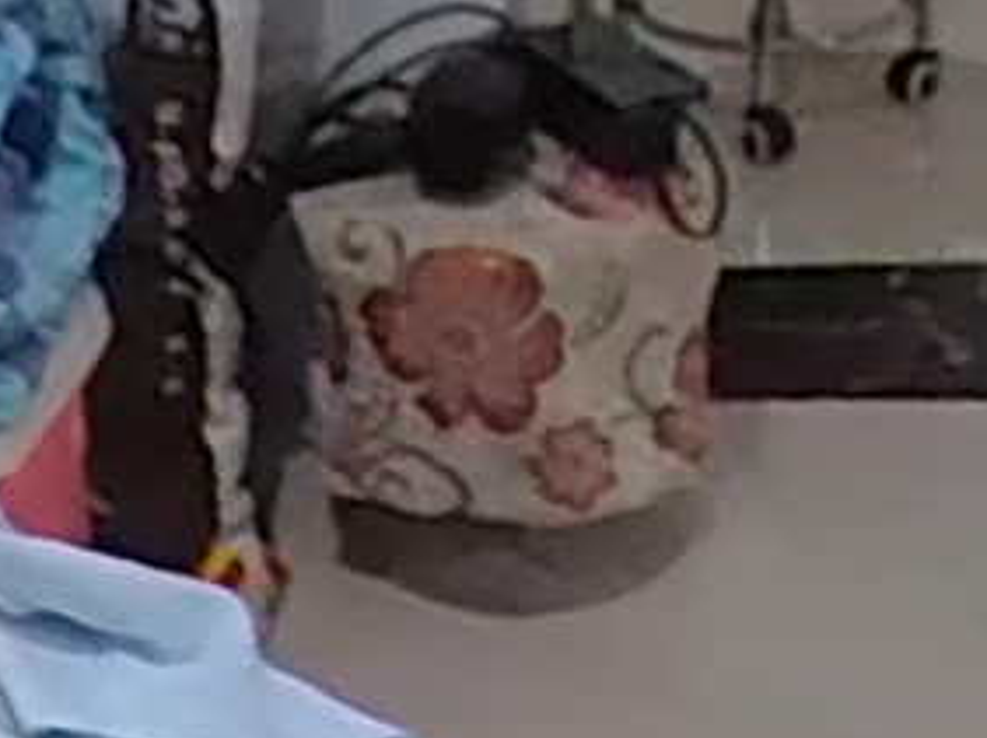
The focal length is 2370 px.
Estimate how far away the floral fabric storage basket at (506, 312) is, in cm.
179.9
